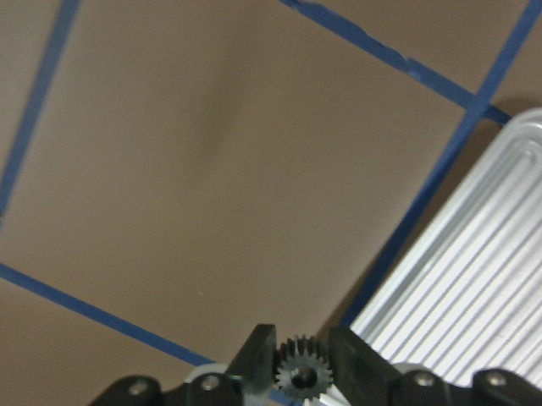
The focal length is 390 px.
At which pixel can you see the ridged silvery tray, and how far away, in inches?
column 474, row 280, 10 in
